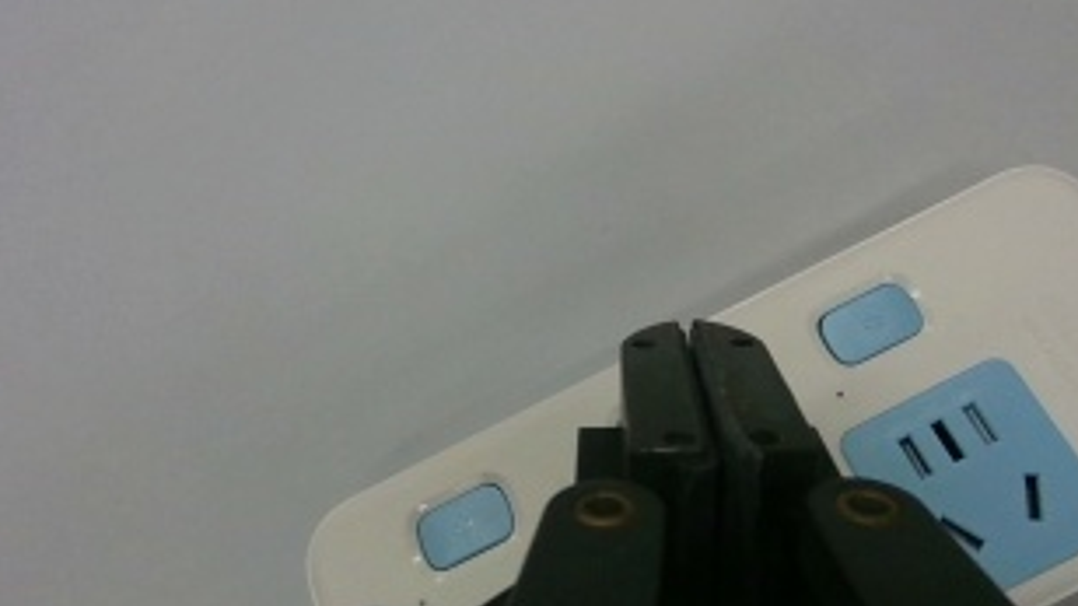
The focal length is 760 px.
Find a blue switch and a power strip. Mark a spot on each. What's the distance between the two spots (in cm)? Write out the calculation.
Blue switch: pixel (869, 324), depth ≈ 14.3 cm
Power strip: pixel (1016, 380), depth ≈ 13.5 cm
Offset across the image ≈ 2.6 cm
Depth offset = 14.3 - 13.5 = 0.8 cm
Distance = √(offset across the image² + depth offset²) = √(2.6² + 0.8²) = 2.7 cm
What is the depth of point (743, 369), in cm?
9.3
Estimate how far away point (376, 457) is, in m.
0.180
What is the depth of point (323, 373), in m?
0.191
